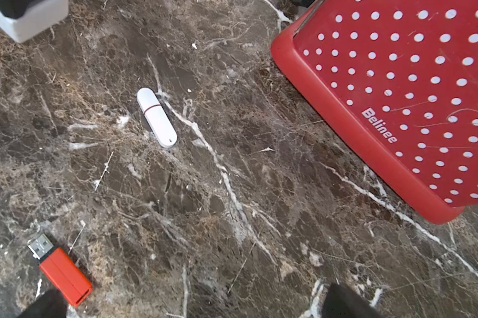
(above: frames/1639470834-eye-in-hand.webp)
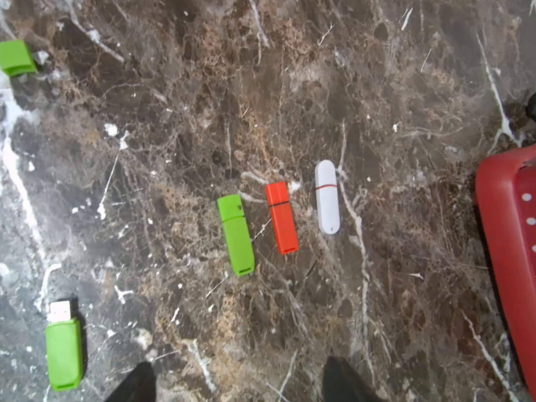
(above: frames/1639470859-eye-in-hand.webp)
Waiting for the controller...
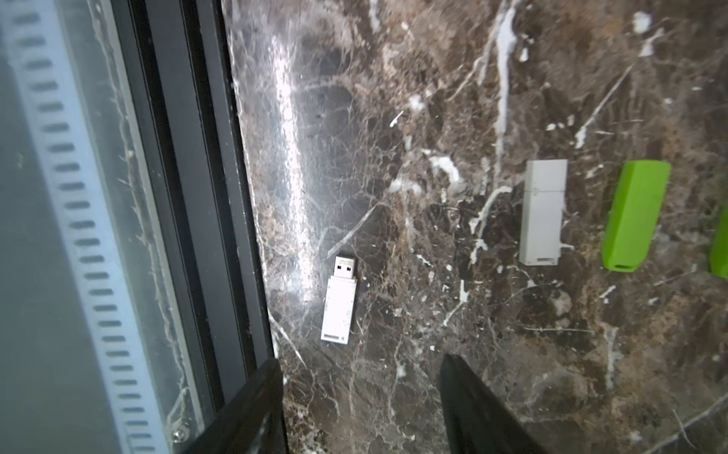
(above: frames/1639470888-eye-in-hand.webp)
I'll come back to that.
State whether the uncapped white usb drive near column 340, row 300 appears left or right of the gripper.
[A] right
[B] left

B

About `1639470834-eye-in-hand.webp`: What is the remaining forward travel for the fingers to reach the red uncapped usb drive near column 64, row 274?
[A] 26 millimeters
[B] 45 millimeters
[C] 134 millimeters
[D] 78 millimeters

D

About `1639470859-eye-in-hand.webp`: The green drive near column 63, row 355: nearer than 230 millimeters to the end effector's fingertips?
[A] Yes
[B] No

A

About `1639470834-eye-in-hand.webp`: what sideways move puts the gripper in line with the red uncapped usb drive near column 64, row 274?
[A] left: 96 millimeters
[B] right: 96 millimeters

A

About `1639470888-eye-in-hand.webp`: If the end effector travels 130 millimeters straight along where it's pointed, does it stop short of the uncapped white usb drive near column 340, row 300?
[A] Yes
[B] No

B

